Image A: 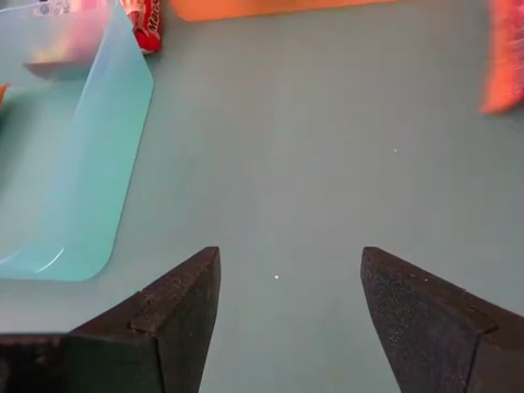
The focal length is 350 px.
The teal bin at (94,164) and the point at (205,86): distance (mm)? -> 105
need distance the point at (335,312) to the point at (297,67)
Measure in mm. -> 169
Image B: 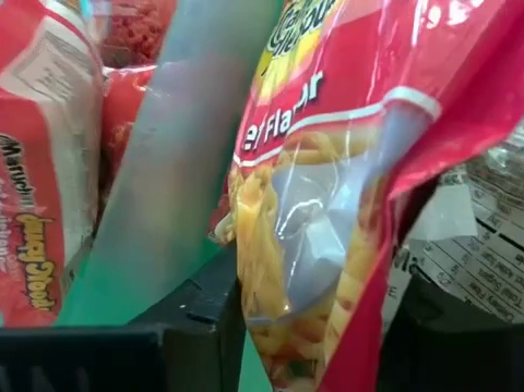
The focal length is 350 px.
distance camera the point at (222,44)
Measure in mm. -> 131
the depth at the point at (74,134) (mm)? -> 125
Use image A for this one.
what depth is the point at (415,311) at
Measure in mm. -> 75
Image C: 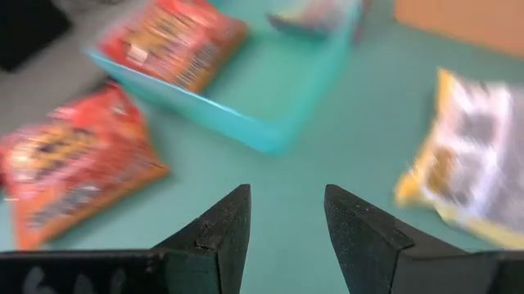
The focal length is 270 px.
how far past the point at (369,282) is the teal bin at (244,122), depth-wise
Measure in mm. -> 154
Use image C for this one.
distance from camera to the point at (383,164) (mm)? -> 241
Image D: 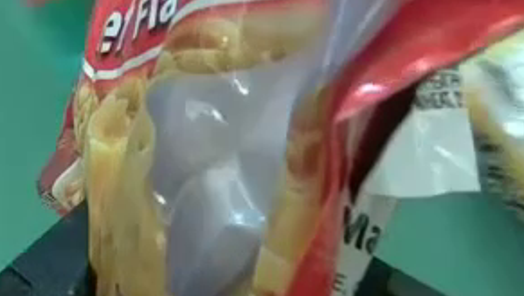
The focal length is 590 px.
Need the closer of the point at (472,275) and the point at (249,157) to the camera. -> point at (249,157)
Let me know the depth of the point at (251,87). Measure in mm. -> 66
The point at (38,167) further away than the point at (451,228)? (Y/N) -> Y
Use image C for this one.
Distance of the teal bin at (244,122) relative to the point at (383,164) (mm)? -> 131
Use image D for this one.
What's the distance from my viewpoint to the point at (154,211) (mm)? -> 70
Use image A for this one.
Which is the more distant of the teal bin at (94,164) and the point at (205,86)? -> point at (205,86)
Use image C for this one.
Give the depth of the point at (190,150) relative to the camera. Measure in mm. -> 283
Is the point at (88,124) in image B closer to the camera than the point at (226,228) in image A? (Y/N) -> Y
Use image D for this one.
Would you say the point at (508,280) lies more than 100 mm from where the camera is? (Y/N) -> Y
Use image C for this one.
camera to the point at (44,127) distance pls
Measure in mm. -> 257
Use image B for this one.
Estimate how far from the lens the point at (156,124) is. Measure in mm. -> 129
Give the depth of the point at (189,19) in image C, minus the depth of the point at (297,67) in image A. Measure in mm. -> 66
